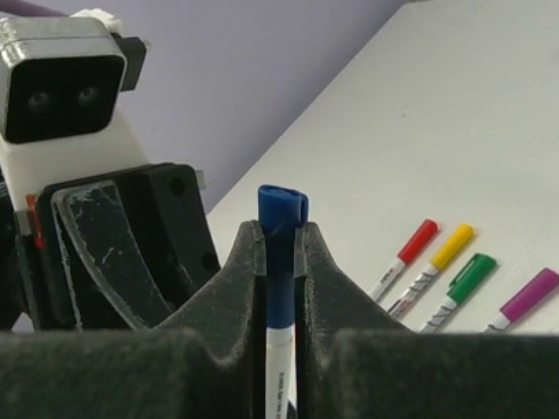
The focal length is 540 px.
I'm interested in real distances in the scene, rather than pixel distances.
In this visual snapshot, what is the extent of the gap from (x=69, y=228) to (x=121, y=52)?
6.7 centimetres

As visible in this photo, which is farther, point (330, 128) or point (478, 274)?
point (330, 128)

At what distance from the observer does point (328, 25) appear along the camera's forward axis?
823 millimetres

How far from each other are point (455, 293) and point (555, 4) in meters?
0.364

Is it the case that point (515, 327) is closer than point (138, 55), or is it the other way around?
point (138, 55)

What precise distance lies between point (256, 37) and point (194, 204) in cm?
62.0

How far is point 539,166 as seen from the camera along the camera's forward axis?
0.417 metres

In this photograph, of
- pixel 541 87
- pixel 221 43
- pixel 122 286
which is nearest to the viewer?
pixel 122 286

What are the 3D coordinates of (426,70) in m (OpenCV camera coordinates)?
(0.178, -0.168, 0.640)

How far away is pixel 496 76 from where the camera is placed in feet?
1.753

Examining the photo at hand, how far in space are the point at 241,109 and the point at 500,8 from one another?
14.96 inches

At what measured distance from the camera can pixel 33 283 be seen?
7.96 inches

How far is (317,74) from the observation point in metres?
0.837

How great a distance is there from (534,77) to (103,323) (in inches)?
17.94

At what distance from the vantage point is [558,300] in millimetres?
336

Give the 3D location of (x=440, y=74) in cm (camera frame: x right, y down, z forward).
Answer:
(18.6, -15.6, 61.3)

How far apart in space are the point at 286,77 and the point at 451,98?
0.317 m

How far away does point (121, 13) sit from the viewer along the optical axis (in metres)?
0.706

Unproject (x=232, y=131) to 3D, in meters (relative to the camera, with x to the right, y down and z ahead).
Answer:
(-0.070, -0.118, 0.809)

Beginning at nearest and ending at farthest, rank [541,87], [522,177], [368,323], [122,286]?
1. [368,323]
2. [122,286]
3. [522,177]
4. [541,87]

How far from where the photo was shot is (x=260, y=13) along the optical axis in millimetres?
777

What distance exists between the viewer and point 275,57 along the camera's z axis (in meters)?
0.804

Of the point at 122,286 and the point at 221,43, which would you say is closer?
the point at 122,286
